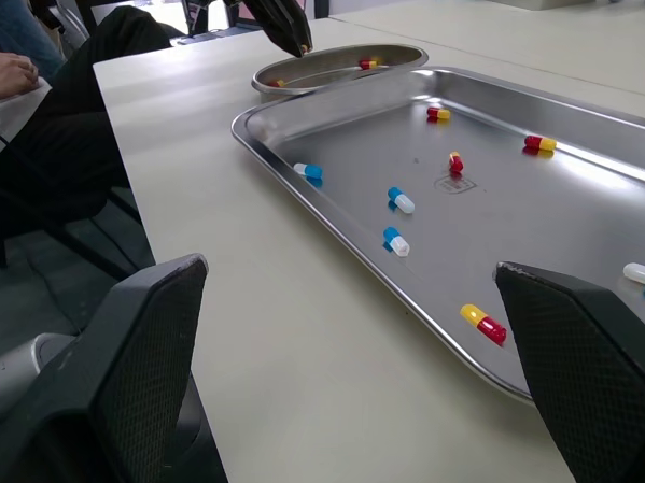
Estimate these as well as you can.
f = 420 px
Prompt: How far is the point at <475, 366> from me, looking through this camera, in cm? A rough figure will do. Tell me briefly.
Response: The point at <475, 366> appears at a camera distance of 13 cm.

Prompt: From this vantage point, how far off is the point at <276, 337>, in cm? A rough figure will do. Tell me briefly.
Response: The point at <276, 337> sits 18 cm from the camera.

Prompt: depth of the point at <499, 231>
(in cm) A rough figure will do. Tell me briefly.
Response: Looking through the camera, the point at <499, 231> is about 22 cm away.

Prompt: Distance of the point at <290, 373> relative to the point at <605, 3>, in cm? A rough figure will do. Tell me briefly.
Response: The point at <290, 373> lies at a distance from the point at <605, 3> of about 79 cm.

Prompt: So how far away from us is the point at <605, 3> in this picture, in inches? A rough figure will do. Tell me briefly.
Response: In camera coordinates, the point at <605, 3> has a depth of 26 in.

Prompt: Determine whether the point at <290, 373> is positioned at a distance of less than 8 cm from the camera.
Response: no

